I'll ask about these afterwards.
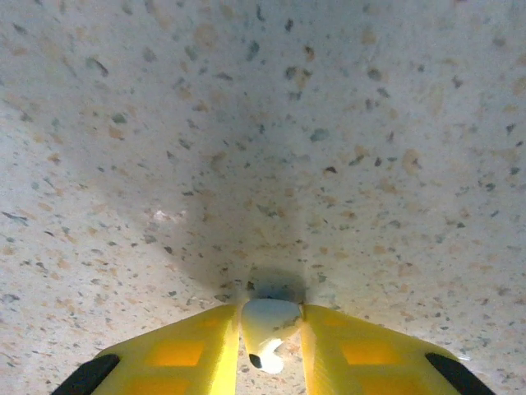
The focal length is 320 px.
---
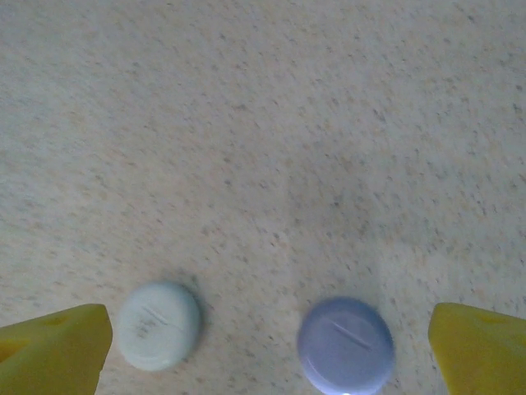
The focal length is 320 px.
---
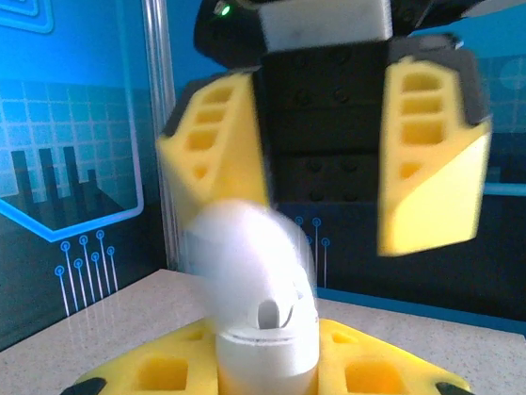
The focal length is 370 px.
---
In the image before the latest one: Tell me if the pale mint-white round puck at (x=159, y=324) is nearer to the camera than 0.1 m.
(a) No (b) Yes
a
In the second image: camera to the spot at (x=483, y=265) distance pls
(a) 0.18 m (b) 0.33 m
a
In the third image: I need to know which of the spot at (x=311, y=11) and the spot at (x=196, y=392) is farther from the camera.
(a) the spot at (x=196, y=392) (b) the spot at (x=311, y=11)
b
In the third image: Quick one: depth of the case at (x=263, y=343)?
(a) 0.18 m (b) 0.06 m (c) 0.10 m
b
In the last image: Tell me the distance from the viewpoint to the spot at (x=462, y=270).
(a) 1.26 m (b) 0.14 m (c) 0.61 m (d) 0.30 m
c
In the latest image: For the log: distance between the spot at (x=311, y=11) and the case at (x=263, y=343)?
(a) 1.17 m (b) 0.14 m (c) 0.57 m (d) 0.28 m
b
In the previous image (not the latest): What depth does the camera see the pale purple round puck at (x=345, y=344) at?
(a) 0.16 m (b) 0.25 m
a
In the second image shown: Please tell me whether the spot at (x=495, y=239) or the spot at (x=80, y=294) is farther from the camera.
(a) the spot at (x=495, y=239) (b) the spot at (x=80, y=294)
b
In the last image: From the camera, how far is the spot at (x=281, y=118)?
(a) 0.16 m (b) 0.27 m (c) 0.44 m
a
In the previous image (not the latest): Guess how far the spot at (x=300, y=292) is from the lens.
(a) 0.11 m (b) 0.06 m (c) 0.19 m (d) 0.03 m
c
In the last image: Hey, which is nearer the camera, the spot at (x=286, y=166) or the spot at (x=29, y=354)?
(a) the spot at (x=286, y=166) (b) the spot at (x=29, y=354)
a
